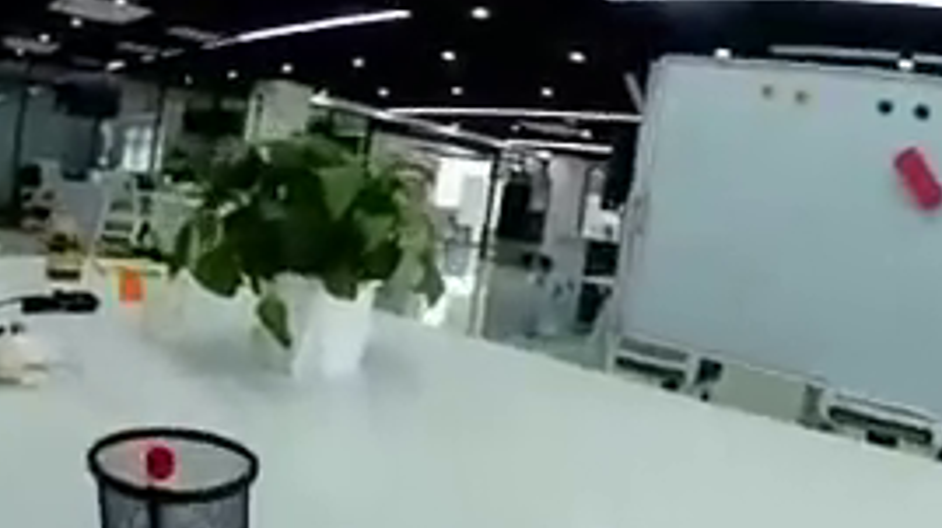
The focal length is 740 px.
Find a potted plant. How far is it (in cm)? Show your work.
Position in the image: (302, 225)
Opposite edges: (256, 315), (379, 163)
Size in the image = √((379 - 256)² + (315 - 163)²) = 196 px
True size ≈ 22.9 cm
Distance = focal length · true size / size in the image = 740 · 22.9 / 196 = 86.5 cm
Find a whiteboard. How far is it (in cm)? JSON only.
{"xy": [786, 253], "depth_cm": 133.0}
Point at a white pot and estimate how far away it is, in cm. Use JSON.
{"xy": [323, 323], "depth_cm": 90.7}
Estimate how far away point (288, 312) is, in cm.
88.7
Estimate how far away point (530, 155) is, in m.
4.924
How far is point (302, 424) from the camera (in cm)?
73.1
